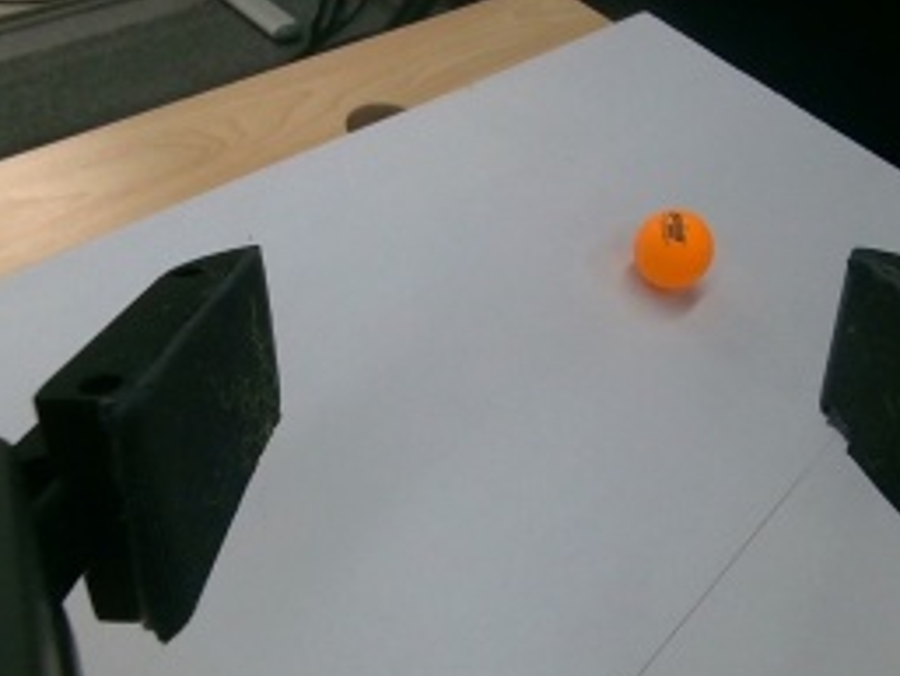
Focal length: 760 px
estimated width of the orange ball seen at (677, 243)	1.5 inches.
